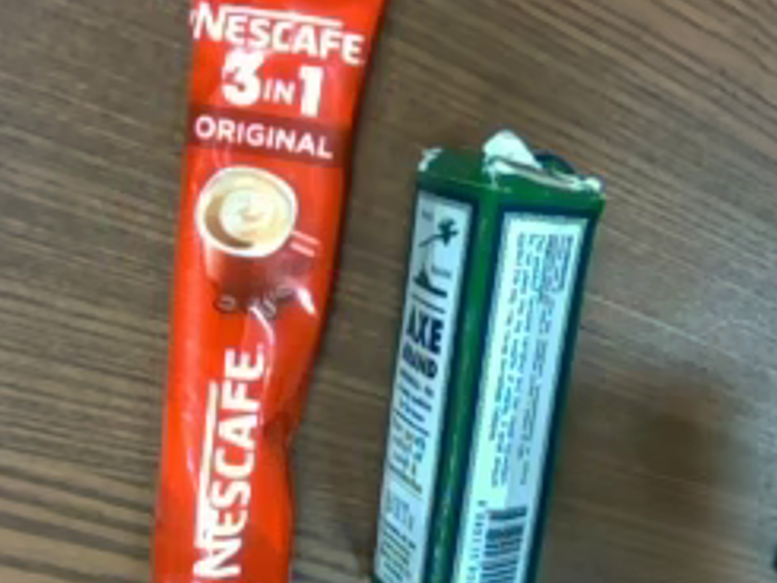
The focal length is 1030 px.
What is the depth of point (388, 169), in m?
0.208
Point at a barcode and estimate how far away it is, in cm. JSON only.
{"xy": [505, 524], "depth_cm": 20.6}
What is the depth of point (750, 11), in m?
0.225
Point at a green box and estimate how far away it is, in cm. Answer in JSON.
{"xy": [505, 223], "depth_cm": 18.3}
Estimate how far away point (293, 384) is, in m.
0.204
